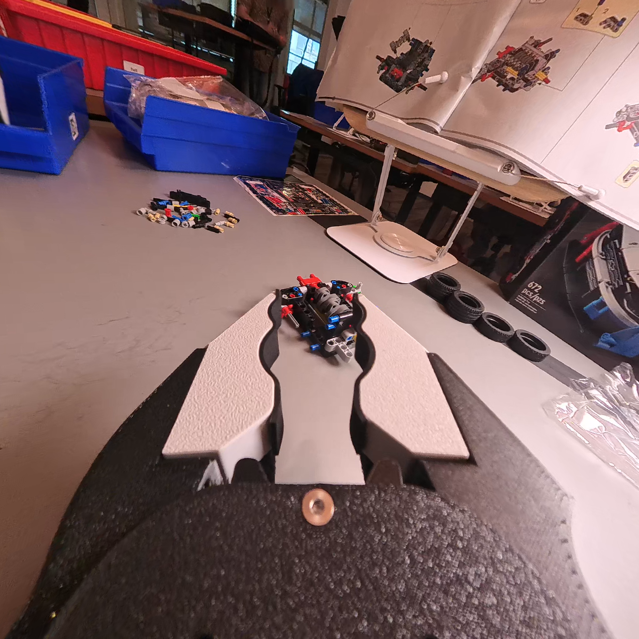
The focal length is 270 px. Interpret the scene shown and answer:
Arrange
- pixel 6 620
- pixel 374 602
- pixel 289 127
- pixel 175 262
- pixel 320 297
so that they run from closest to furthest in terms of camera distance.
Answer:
pixel 374 602 → pixel 6 620 → pixel 320 297 → pixel 175 262 → pixel 289 127

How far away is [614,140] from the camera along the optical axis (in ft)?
0.869

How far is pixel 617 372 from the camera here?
0.319 meters

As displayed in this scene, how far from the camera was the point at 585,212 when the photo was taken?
34.3cm

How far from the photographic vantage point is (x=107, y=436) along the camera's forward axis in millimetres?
149

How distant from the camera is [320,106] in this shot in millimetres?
2120

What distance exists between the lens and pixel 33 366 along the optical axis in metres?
0.165

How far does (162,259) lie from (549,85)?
43.4 centimetres

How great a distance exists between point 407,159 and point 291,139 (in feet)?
4.685

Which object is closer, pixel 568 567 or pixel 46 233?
pixel 568 567

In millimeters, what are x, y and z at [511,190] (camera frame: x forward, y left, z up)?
(315, -226, 152)

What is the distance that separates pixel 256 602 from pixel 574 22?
47.9 cm

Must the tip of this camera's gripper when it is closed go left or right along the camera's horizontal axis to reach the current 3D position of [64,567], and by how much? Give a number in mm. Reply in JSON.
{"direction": "left", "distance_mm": 43}

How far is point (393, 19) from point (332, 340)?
17.48 inches

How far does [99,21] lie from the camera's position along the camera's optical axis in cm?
85.1

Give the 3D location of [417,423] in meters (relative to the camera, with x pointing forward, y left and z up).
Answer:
(0.069, -0.025, -0.027)

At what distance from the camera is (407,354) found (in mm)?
92

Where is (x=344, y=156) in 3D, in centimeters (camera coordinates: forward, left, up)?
(182.4, -17.1, 110.8)

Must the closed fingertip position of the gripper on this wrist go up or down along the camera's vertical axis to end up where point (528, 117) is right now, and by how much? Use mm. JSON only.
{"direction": "up", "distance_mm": 197}

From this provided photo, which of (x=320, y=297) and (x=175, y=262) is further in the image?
(x=175, y=262)

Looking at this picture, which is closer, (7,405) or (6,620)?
(6,620)

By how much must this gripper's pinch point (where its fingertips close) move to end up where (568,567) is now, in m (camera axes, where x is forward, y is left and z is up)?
(-0.106, -0.043, -0.057)

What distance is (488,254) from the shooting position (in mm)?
2143

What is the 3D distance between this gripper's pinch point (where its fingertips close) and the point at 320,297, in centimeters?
10.1

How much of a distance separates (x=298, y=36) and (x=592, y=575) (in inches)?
264.61

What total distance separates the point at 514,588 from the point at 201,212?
420 mm

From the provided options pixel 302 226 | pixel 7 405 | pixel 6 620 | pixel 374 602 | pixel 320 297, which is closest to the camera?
pixel 374 602
